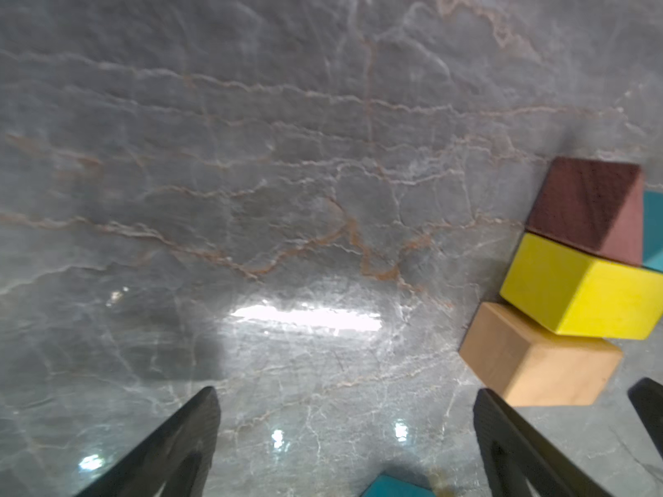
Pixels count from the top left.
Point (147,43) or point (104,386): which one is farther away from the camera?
point (104,386)

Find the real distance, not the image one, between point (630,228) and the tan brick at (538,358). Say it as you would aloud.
fifty-three millimetres

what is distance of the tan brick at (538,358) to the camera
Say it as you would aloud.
one hundred three millimetres

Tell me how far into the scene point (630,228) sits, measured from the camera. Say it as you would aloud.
ninety millimetres

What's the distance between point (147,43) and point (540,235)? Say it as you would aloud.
one hundred forty-three millimetres

